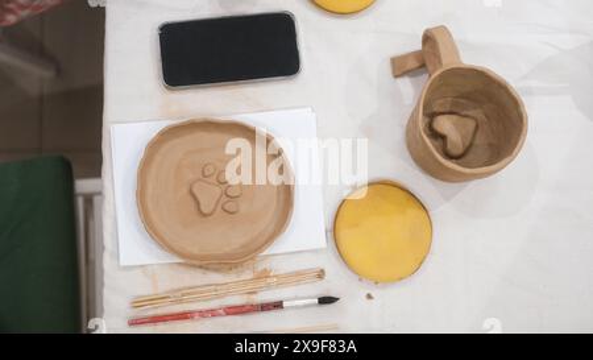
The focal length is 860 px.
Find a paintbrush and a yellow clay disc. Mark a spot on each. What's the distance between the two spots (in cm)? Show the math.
Paintbrush: at (231, 310), depth: about 89.0 cm
Yellow clay disc: at (382, 232), depth: about 90.0 cm
Gap in the image plane: about 17.6 cm
Depth gap = 90.0 - 89.0 = 1.0 cm
Distance = sqrt(gap in the image plane^2 + depth gap^2) = sqrt(17.6^2 + 1.0^2) = 17.6 cm
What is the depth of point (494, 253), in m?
0.907
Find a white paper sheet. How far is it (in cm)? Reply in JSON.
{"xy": [269, 121], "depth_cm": 91.2}
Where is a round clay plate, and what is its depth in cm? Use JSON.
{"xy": [208, 194], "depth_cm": 88.3}
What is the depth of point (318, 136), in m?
0.915
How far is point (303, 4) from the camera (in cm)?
92.1
